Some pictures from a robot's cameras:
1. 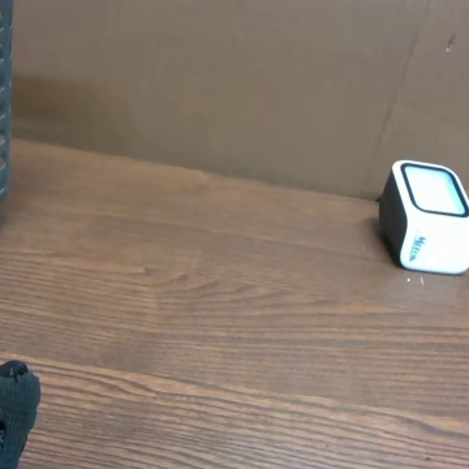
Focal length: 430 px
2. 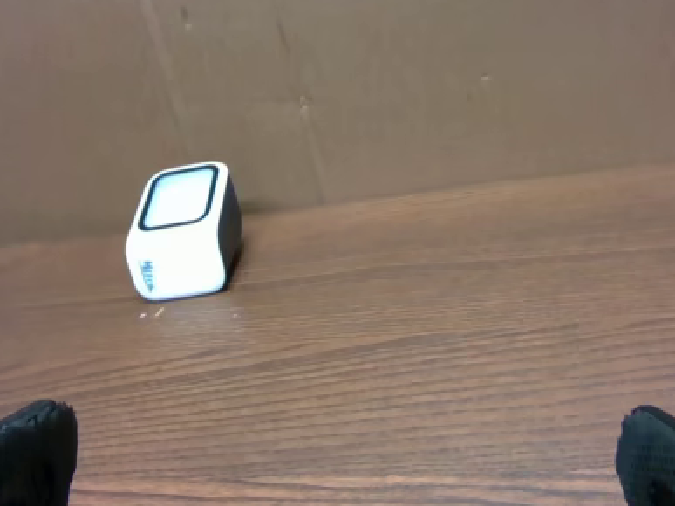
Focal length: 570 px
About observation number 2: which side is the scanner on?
left
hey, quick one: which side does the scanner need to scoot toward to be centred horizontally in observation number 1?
left
